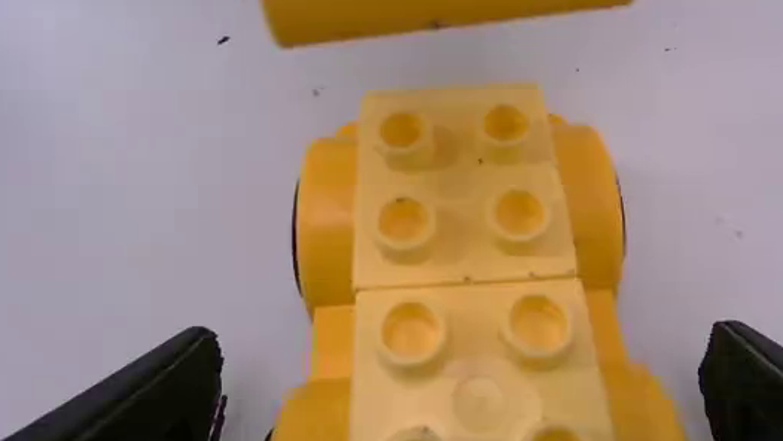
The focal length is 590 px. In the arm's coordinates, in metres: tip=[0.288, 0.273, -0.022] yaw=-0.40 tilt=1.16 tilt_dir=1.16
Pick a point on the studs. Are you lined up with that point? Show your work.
Studs: at (405, 221)
Going straight down, the gripper lands at: (466, 358)
Offset right in the image ≈ -0.010 m
Offset up in the image ≈ 0.012 m
Image right, in the arm's axes = (cos(yaw), sin(yaw)) = (cos(-0.40), sin(-0.40)) = (0.921, -0.389)
Image up, in the arm's axes = (-sin(yaw), cos(yaw)) = (0.389, 0.921)
Move = offset right · image right + offset up · image up = -0.010 · (0.921, -0.389) + 0.012 · (0.389, 0.921) = (-0.005, 0.015) m
Target = tip + move = (0.288, 0.273) + (-0.005, 0.015) = (0.283, 0.288) m
Distance to move = √((-0.005)² + 0.015²) = 0.016 m
Lined up (within 0.02 m)? 0.016 < 0.02, so yes
